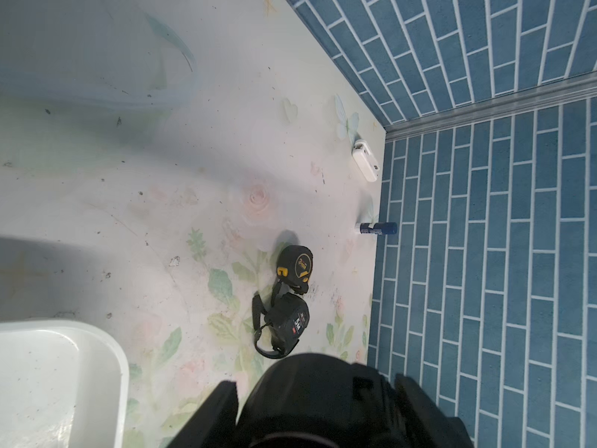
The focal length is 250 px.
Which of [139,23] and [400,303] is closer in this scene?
[139,23]

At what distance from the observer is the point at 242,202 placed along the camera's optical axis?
358 mm

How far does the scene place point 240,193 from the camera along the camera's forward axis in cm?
35.6

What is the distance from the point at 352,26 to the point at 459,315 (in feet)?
2.099

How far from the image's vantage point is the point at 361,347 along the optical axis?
666 millimetres

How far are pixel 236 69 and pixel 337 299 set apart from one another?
1.459ft

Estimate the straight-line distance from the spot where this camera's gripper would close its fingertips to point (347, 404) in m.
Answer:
0.023

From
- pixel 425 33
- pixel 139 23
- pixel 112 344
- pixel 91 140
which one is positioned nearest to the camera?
pixel 112 344

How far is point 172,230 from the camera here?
0.288 meters

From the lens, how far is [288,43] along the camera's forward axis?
1.419 ft

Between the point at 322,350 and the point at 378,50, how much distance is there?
60.0cm

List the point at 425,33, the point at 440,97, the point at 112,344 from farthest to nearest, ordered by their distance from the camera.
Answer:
the point at 440,97
the point at 425,33
the point at 112,344

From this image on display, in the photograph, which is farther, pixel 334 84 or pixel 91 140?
pixel 334 84

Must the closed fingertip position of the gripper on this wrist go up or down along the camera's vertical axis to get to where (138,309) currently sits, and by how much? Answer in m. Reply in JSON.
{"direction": "down", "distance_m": 0.026}

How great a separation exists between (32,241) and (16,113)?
9.0 centimetres

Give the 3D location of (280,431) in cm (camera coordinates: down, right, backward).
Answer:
(5.3, -0.5, -6.6)

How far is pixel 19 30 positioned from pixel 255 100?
22.3 centimetres

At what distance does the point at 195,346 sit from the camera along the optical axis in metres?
0.306

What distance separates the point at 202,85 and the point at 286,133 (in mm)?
148

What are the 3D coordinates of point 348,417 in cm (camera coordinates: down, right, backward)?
(5.2, 1.4, -6.8)

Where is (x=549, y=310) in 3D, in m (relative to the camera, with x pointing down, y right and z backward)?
(0.167, 0.523, -0.478)

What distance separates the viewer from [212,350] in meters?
0.323

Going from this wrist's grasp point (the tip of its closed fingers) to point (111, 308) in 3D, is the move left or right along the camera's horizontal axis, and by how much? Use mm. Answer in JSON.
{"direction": "left", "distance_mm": 182}

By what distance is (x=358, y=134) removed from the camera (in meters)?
0.619

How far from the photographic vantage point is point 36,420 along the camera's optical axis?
0.205 m

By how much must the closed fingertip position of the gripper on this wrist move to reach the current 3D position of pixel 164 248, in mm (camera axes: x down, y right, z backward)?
(-30, -151, -189)
